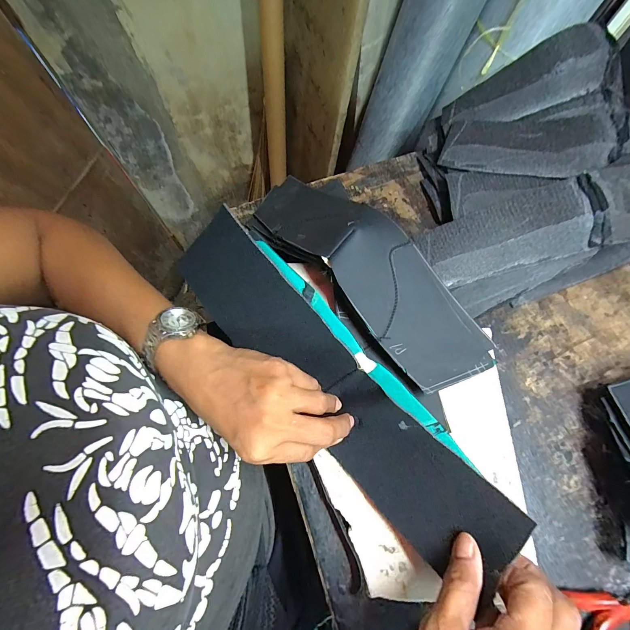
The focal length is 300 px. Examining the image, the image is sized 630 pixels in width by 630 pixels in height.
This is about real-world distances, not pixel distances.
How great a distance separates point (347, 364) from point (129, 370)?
170 millimetres

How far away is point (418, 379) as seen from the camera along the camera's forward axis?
0.275 meters

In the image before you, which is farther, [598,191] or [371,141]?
[371,141]

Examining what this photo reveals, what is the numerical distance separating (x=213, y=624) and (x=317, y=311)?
0.837ft

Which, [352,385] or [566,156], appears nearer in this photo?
[352,385]

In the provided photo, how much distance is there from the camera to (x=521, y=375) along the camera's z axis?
316 millimetres

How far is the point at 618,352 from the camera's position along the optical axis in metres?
0.321

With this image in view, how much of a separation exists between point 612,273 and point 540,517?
0.933ft

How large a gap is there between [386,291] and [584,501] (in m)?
0.256

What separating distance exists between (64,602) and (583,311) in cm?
47.6

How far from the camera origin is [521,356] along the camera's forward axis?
0.323m

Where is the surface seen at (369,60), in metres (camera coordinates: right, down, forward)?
(0.089, -0.415, 0.498)

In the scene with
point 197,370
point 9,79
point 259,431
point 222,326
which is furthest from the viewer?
point 9,79

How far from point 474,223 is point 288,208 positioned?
0.715ft

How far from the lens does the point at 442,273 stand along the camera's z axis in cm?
34.6

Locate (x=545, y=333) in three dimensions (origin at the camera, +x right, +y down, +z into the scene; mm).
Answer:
(251, 20, 331)

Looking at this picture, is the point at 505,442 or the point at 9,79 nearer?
the point at 505,442

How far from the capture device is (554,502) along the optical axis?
272 millimetres

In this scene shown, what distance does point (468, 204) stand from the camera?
0.358m

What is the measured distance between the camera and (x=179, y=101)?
0.733 metres

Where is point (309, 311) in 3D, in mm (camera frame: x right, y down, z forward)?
(-4, -3, 248)

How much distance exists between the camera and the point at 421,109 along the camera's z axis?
1.579ft

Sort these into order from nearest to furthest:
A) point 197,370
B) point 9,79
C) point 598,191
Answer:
point 197,370 < point 598,191 < point 9,79
